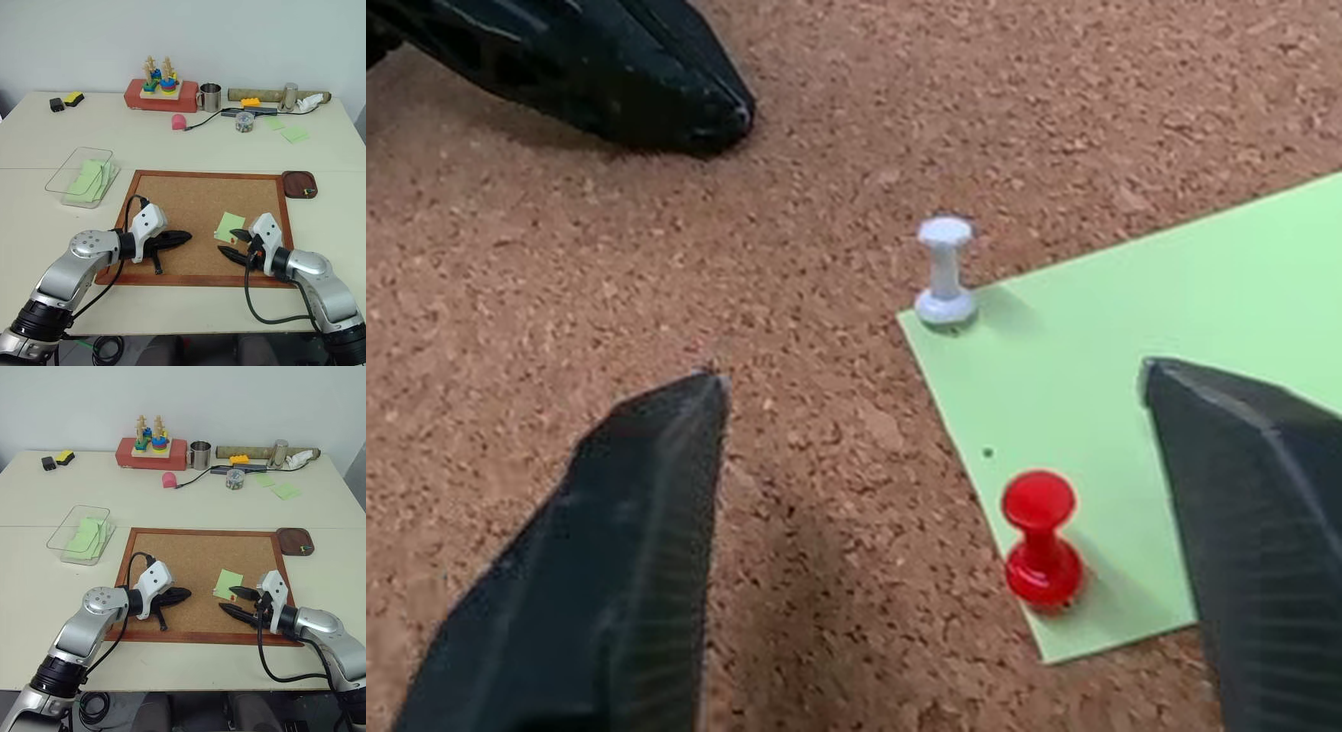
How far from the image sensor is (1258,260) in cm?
12.7

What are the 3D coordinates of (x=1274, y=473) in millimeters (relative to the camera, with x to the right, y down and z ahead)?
(35, 9, 83)

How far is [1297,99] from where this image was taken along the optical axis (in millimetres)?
146

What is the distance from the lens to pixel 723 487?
120 mm

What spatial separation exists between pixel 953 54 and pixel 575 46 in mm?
63

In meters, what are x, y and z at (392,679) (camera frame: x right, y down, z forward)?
(-0.050, 0.034, 0.110)

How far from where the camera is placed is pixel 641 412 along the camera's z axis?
10.1 cm

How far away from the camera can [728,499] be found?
118 mm

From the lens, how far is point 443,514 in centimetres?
12.4

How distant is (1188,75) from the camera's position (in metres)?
0.155

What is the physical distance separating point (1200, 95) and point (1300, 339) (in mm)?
50

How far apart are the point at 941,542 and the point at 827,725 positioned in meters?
0.022

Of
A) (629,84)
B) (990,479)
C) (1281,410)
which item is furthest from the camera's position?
(629,84)

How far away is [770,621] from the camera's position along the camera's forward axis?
0.108 meters

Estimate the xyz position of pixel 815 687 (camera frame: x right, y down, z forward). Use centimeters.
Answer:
(-0.4, 3.2, 10.2)

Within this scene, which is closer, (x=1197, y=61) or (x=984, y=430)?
(x=984, y=430)

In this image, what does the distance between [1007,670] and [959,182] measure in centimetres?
7.4

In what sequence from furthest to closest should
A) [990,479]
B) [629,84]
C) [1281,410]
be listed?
1. [629,84]
2. [990,479]
3. [1281,410]

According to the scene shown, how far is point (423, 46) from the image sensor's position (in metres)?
0.163

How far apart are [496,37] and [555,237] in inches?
1.28

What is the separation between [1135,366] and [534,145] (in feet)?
0.360

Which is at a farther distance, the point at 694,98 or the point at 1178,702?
the point at 694,98

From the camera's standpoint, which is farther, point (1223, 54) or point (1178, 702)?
point (1223, 54)
